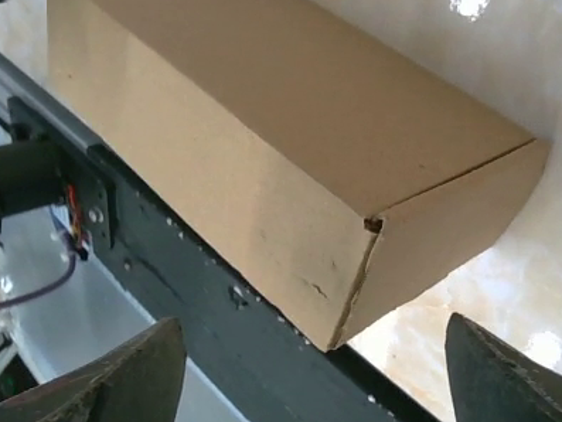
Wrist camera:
Query: Is the gripper pointing at the plain brown thin cardboard box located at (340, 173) tightly enough, meaning within 4 centimetres?
Result: Yes
Query: Along the gripper's forward direction, how far do the fingertips have left to the plain brown thin cardboard box (cm)?
Result: 3.3 centimetres
